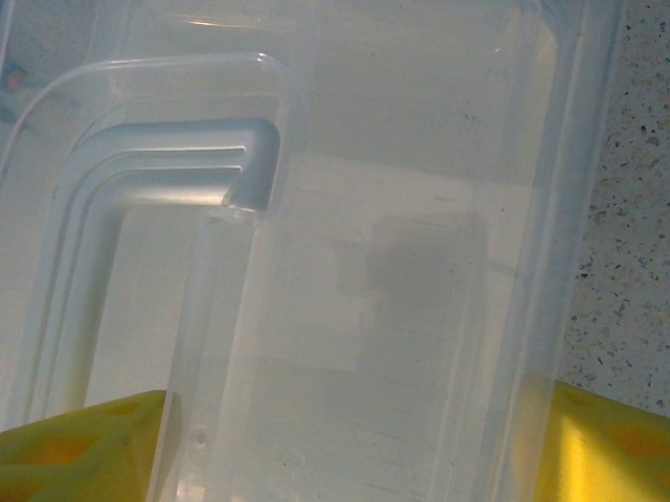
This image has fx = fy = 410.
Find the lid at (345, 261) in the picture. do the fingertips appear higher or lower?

lower

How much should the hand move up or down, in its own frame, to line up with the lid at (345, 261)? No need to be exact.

down 2 centimeters

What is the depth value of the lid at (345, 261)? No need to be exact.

20 centimeters

